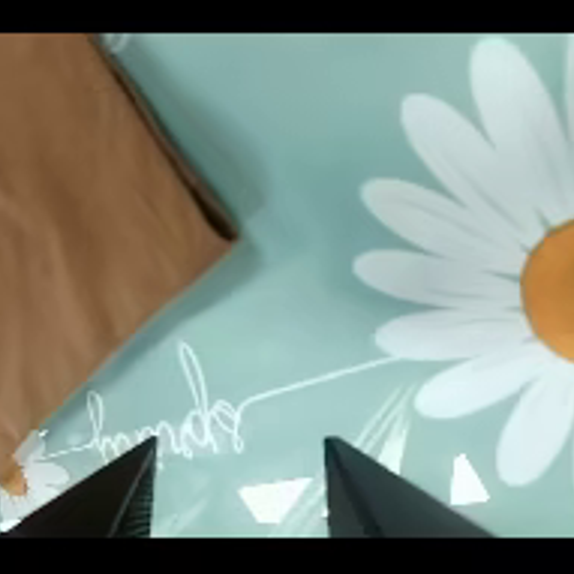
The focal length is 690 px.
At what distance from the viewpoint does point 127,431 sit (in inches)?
11.72

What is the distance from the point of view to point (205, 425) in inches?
10.48

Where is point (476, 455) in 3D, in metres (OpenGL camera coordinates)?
(0.056, -0.050, -0.206)

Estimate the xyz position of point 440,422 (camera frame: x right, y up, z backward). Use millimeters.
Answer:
(45, -40, -207)

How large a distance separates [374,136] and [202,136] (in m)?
0.06

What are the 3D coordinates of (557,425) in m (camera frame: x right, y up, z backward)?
(0.072, -0.037, -0.187)

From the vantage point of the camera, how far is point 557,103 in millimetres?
153

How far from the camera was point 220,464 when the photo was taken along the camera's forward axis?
0.895 feet

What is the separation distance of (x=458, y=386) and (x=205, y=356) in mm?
93

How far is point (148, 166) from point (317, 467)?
0.392 ft

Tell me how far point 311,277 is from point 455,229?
0.05 meters

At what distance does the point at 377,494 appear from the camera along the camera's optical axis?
153mm

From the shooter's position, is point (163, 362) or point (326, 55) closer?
point (326, 55)

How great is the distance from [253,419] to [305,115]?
0.12 m

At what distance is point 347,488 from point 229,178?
9.6 centimetres

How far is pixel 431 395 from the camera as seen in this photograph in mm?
204

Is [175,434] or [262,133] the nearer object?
[262,133]

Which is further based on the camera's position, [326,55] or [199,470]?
[199,470]

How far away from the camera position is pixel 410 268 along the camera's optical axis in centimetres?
18.9

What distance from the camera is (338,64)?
0.573 ft

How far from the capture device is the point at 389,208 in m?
0.18
